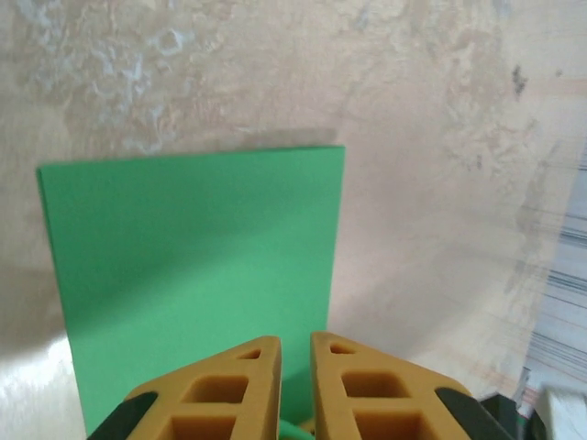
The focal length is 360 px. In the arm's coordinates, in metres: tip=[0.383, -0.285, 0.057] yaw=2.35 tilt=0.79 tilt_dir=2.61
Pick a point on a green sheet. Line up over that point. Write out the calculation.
Green sheet: at (188, 257)
Spot straight below the gripper: (214, 297)
Offset right in the image ≈ -0.009 m
Offset up in the image ≈ 0.017 m
Image right, in the arm's axes = (cos(yaw), sin(yaw)) = (cos(2.35), sin(2.35)) = (-0.703, 0.711)
Image up, in the arm's axes = (-sin(yaw), cos(yaw)) = (-0.711, -0.703)
Move = offset right × image right + offset up × image up = -0.009 × (-0.703, 0.711) + 0.017 × (-0.711, -0.703) = (-0.006, -0.018) m
Target = tip + move = (0.383, -0.285) + (-0.006, -0.018) = (0.377, -0.303) m
Length of the move = √((-0.006)² + (-0.018)²) = 0.019 m
Lined up to begin with (within 0.02 m)? 0.019 < 0.02, so yes
